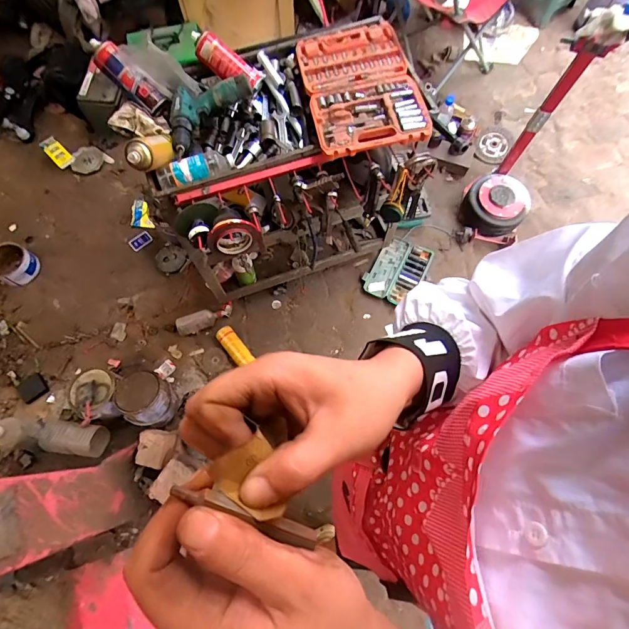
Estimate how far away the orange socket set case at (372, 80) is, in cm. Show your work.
Opposite edges: (347, 27), (379, 147)
Physical size ~ 29.1 cm
Size in the image = sqrt((379 - 347)**2 + (147 - 27)**2) = 124 px
Focal length ~ 390 px
Depth = focal length * physical size / size in the image = 390 * 29.1 / 124 = 91.5 cm
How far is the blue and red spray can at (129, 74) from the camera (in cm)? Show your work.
Opposite edges: (90, 39), (161, 111)
Physical size ~ 22.5 cm
Size in the image = sqrt((161 - 90)**2 + (111 - 39)**2) = 101 px
Depth = focal length * physical size / size in the image = 390 * 22.5 / 101 = 86.9 cm
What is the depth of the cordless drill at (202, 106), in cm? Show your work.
Opposite edges: (172, 146), (247, 79)
Physical size ~ 22.4 cm
Size in the image = sqrt((247 - 172)**2 + (146 - 79)**2) = 101 px
Depth = focal length * physical size / size in the image = 390 * 22.4 / 101 = 86.5 cm
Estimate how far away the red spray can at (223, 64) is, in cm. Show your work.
Opposite edges: (191, 33), (259, 88)
Physical size ~ 20.7 cm
Size in the image = sqrt((259 - 191)**2 + (88 - 33)**2) = 87 px
Depth = focal length * physical size / size in the image = 390 * 20.7 / 87 = 92.8 cm
